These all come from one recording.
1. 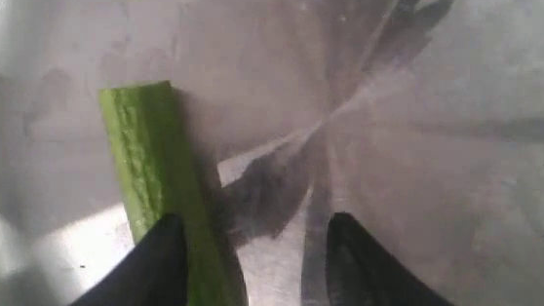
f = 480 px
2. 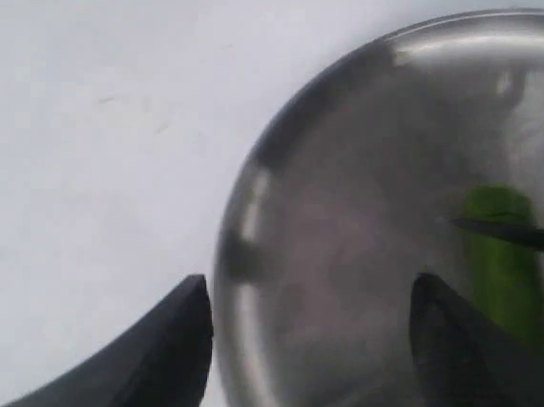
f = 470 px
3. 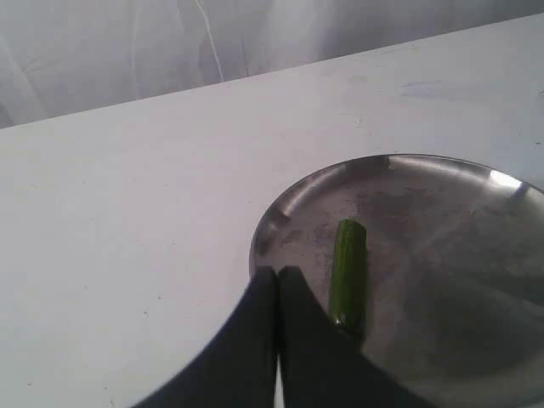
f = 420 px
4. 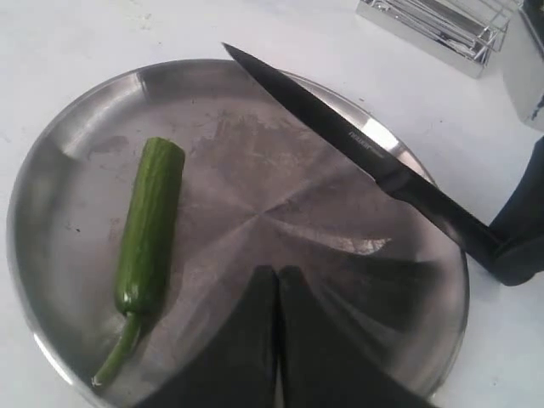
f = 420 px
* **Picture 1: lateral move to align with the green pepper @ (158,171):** left 3 cm
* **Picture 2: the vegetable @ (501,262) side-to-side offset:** right 8 cm
